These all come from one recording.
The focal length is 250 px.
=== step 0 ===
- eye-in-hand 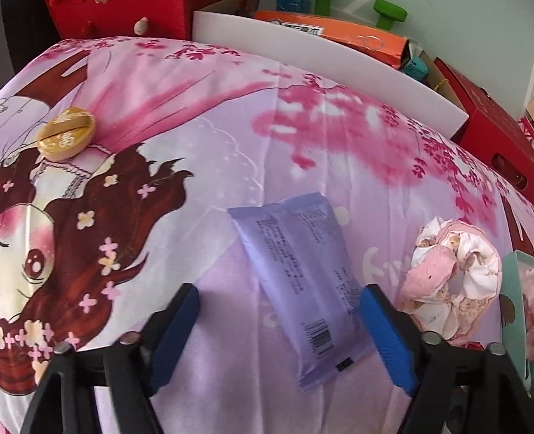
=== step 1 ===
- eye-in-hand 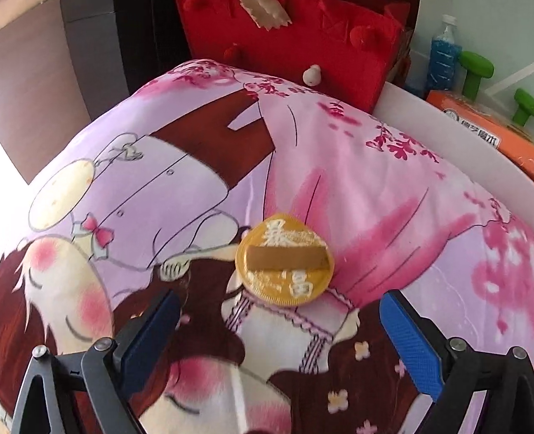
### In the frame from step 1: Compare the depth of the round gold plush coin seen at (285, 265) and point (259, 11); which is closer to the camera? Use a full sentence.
Of the round gold plush coin seen at (285, 265) and point (259, 11), the one in front from the camera's view is the round gold plush coin seen at (285, 265).

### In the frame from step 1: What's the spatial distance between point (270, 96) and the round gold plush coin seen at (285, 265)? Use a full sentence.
The 3D distance between point (270, 96) and the round gold plush coin seen at (285, 265) comes to 0.180 m.

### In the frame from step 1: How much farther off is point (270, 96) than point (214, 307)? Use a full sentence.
From the viewpoint, point (270, 96) is farther than point (214, 307) by approximately 0.111 m.

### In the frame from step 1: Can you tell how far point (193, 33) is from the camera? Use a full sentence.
The estimated depth of point (193, 33) from the camera is 0.287 m.

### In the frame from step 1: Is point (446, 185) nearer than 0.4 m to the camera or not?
yes

